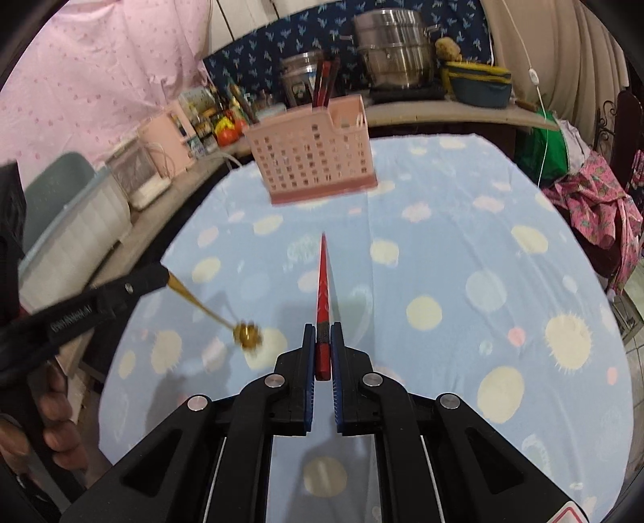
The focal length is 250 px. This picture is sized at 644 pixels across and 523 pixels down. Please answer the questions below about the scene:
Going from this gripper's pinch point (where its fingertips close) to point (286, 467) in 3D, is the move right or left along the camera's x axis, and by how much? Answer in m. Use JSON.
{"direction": "left", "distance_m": 0.031}

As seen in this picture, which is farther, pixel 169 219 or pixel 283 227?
pixel 169 219

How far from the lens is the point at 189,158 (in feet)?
2.350

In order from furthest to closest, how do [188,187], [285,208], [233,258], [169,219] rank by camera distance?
[188,187] → [169,219] → [285,208] → [233,258]

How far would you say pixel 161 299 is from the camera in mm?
336

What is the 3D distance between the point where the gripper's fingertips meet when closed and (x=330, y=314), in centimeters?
11.7

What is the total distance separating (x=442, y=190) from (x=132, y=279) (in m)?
0.390

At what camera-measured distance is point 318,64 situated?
0.239 meters

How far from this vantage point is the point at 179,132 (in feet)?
2.129

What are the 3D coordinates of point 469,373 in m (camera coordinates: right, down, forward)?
(0.120, 0.085, 0.167)

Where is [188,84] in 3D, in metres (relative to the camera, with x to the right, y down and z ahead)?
(-0.714, -0.981, 0.890)

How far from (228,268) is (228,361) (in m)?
0.144

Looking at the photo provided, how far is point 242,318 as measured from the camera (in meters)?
0.271

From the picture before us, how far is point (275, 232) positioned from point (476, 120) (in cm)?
63.8

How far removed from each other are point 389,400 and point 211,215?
490 millimetres

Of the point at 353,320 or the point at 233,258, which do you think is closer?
the point at 353,320

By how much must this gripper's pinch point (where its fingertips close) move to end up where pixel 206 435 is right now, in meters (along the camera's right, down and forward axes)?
(-0.035, 0.011, -0.075)

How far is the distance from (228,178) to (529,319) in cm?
68.8

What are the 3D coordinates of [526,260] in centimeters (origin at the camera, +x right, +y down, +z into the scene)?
(22.9, -1.1, 21.3)

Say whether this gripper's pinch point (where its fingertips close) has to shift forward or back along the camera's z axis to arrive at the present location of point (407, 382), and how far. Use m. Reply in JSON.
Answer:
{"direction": "forward", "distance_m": 0.051}

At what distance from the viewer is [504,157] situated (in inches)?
14.59

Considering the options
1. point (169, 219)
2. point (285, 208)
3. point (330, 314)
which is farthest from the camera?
point (169, 219)

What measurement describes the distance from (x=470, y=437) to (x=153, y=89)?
4.390 feet

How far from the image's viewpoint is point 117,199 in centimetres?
43.7

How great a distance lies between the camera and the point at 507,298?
0.645 feet

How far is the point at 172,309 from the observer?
31.2 centimetres

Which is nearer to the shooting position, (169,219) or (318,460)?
(318,460)
